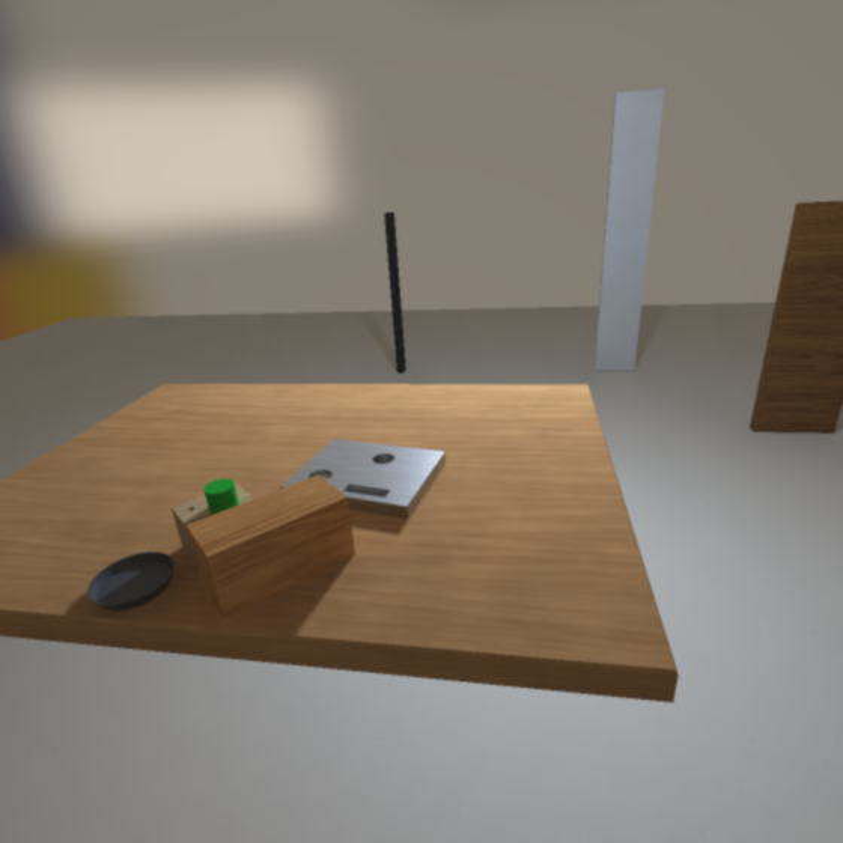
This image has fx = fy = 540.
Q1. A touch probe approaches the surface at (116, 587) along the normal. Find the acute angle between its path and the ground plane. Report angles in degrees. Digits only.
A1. 90

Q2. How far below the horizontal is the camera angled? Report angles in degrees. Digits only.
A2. 24

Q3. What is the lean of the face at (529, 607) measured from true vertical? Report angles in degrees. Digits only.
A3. 90

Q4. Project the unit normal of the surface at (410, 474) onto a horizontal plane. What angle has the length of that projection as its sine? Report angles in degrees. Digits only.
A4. 0

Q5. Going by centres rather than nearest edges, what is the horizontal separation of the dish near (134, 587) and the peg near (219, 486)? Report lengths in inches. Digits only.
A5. 3.3

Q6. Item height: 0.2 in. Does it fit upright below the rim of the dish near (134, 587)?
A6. Yes.

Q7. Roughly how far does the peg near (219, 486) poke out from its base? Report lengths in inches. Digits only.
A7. 0.8

